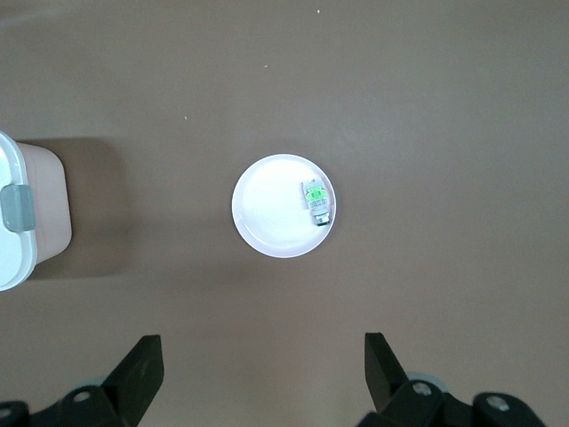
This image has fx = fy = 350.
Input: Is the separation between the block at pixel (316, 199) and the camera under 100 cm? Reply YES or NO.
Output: YES.
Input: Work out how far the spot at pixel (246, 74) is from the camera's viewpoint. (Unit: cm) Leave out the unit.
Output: 59.7
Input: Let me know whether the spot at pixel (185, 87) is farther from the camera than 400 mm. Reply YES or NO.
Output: YES.
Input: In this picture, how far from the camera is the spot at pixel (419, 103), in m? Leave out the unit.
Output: 0.602
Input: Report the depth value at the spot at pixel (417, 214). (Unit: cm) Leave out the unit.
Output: 62.6
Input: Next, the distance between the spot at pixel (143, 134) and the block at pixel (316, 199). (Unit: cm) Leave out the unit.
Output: 32.7
